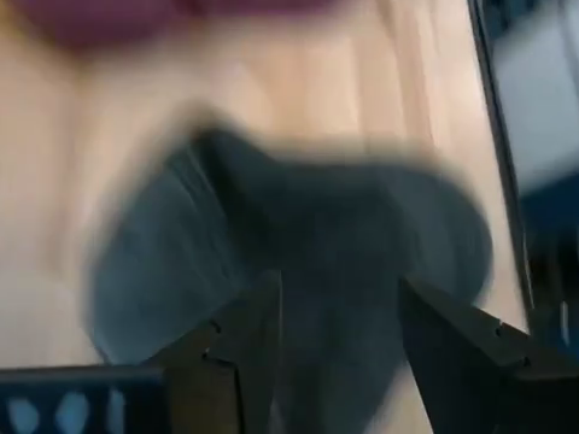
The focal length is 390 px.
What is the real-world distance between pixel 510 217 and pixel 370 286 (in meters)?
0.152

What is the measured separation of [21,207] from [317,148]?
176 mm

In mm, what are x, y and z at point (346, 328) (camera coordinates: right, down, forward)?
(36, 70, 243)

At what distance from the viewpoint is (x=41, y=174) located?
8.32 inches

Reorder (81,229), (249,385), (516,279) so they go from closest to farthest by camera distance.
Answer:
(249,385), (81,229), (516,279)

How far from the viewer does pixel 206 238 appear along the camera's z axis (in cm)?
23.0

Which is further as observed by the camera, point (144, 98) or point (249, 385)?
point (144, 98)

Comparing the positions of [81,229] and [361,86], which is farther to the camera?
[361,86]

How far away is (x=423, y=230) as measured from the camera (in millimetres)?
283

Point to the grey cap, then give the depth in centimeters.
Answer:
(319, 242), 25.3 centimeters

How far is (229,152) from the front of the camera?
0.250 meters

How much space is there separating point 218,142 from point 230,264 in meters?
0.078

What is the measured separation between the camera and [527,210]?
323 millimetres

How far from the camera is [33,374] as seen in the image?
36 mm

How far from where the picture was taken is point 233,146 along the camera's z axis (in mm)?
252

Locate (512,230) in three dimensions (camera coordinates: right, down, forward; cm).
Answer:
(18.4, 1.2, 31.3)

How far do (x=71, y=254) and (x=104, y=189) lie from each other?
0.039m

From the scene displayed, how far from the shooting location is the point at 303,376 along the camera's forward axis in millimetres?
226
